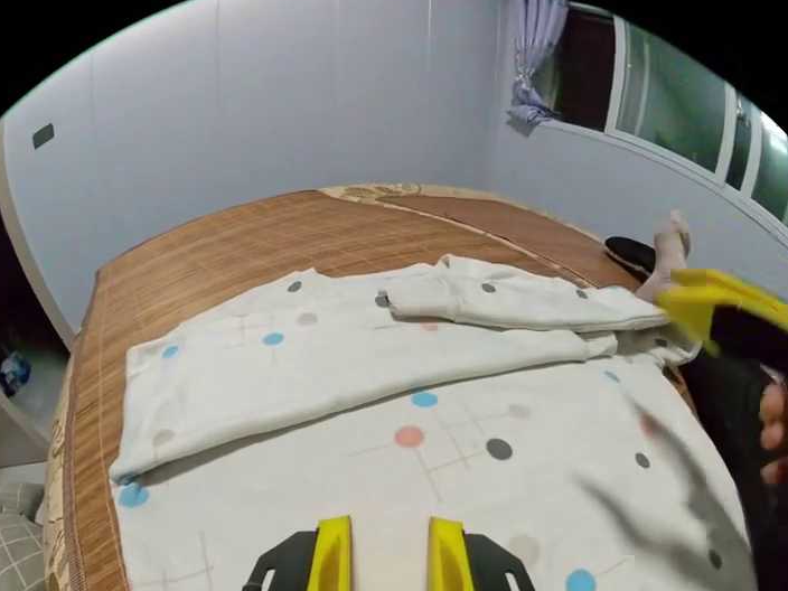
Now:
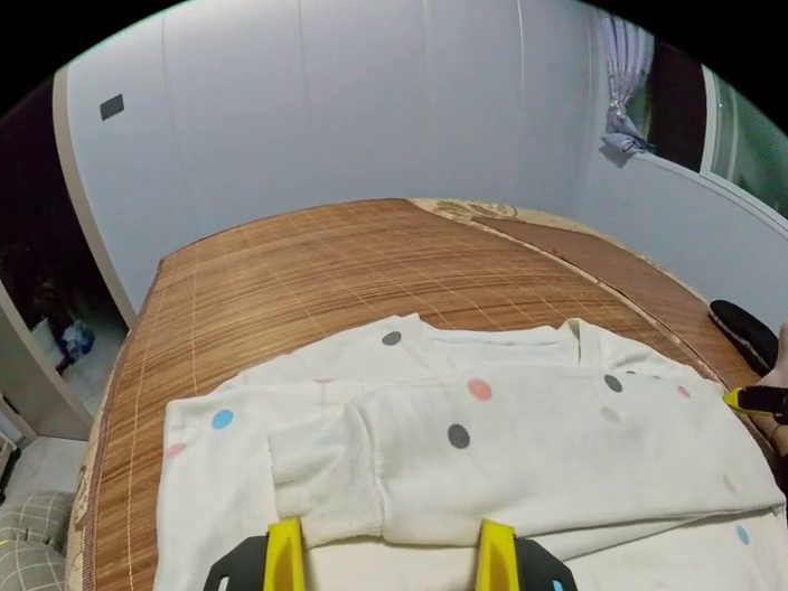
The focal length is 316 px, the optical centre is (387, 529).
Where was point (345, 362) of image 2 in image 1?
[259, 305]
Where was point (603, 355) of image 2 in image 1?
[469, 275]
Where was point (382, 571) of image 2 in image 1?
[283, 401]
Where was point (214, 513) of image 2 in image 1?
[167, 394]
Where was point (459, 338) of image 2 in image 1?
[348, 280]
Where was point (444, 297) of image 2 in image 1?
[341, 257]
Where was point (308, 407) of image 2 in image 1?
[232, 332]
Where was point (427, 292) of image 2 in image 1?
[327, 256]
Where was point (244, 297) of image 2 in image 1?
[178, 283]
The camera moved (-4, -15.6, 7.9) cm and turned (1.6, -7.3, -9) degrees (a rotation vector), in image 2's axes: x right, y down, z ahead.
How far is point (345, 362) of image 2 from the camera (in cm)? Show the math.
Match in image 1: (259, 305)
Lens distortion: too large to triangulate
Depth ≈ 33.0 cm
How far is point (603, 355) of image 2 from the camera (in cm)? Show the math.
Match in image 1: (469, 275)
Lens distortion: too large to triangulate
Depth ≈ 35.2 cm
